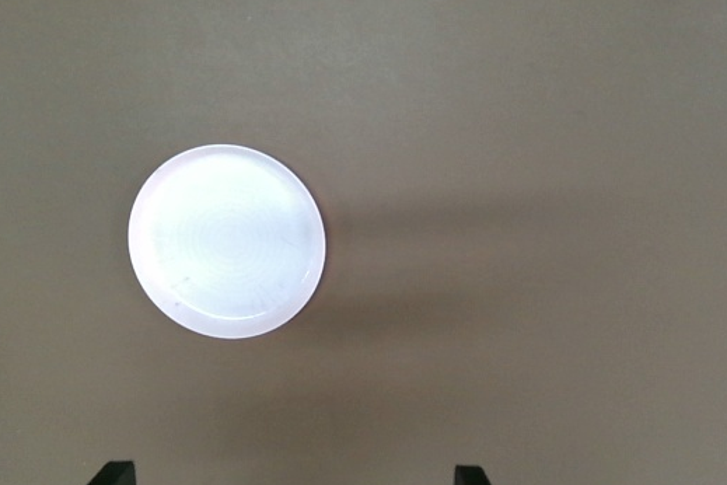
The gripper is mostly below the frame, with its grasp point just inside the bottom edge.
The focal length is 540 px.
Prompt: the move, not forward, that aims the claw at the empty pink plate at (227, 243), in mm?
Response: 89 mm left; 54 mm up

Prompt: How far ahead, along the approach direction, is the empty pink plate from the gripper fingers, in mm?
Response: 368 mm

